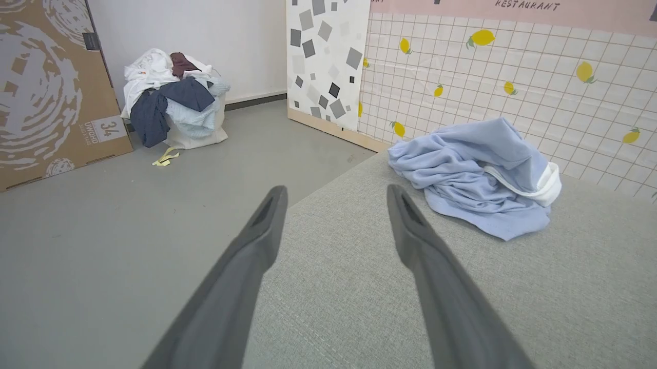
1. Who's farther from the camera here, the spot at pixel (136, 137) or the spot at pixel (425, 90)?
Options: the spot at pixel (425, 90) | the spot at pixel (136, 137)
the spot at pixel (136, 137)
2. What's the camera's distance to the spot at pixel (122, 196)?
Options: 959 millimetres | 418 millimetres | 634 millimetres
959 millimetres
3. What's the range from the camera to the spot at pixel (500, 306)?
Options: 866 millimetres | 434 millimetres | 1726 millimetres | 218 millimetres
218 millimetres
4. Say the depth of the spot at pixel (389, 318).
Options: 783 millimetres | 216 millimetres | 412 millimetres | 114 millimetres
216 millimetres
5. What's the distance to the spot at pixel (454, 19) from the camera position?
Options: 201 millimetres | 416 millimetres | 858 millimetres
858 millimetres
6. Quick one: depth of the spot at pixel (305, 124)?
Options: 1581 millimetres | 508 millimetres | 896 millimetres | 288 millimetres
1581 millimetres
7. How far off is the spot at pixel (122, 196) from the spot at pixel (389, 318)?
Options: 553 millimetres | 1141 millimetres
1141 millimetres
